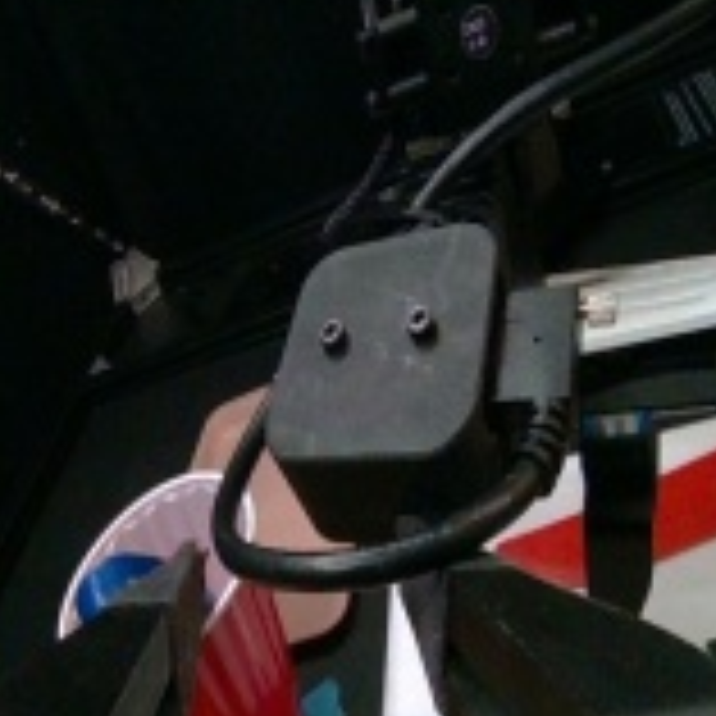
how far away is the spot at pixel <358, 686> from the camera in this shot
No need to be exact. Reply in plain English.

0.35 m.

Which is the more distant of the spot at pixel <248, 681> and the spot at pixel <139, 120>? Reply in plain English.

The spot at pixel <139, 120>, I'd say.

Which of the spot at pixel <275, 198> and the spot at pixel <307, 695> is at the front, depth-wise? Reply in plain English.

The spot at pixel <307, 695> is nearer.

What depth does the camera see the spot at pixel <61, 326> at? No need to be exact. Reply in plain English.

Depth: 0.69 m.

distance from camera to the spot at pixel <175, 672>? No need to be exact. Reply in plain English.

The depth is 0.12 m.

